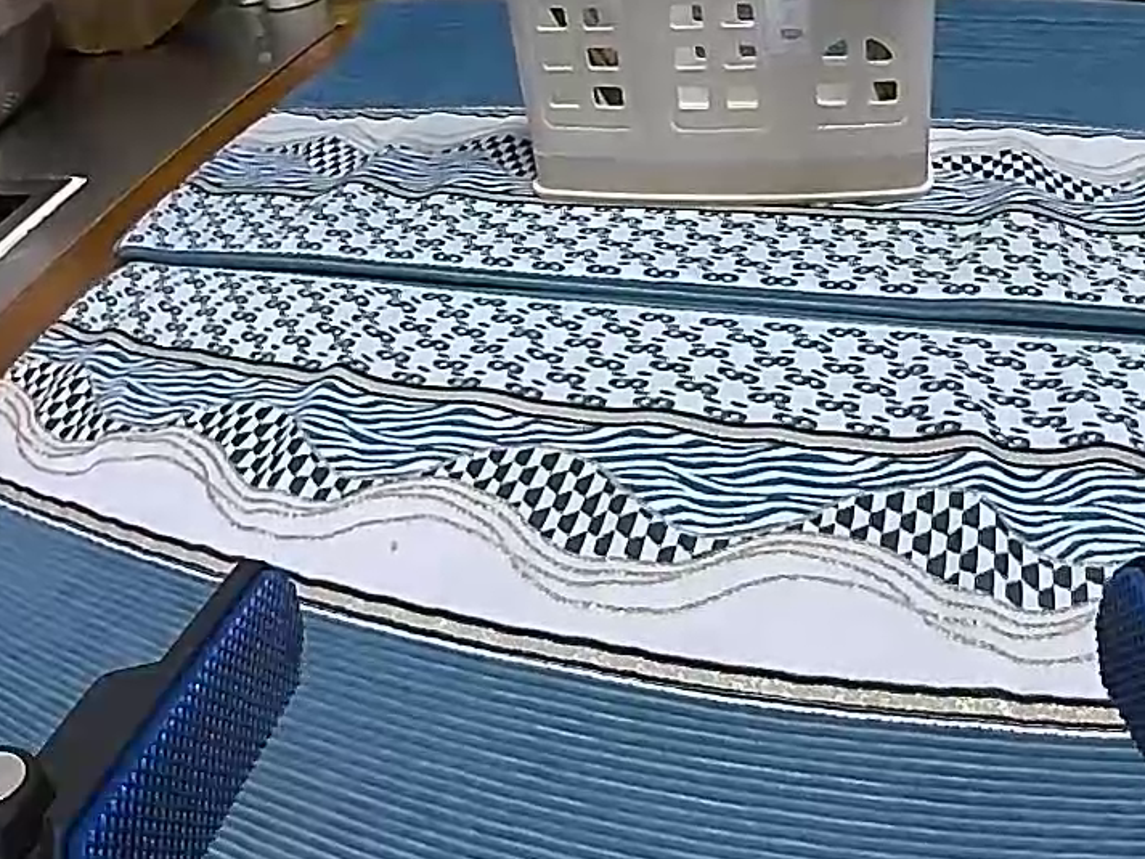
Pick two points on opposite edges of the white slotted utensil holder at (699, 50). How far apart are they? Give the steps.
Actual span ≈ 18.7 cm
Edges: (515, 43), (932, 31)
Apparent span = sqrt((932 - 515)^2 + (43 - 31)^2) = 417 px
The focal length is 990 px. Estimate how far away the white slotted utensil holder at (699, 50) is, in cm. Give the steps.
Distance = focal length * actual span / apparent span = 990 * 18.7 / 417 = 44.4 cm
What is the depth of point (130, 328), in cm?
42.0
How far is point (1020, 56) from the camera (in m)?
0.565
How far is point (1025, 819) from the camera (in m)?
0.213
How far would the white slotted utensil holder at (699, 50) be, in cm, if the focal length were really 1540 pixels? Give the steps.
Distance = focal length * actual span / apparent span = 1540 * 18.7 / 417 = 69.1 cm
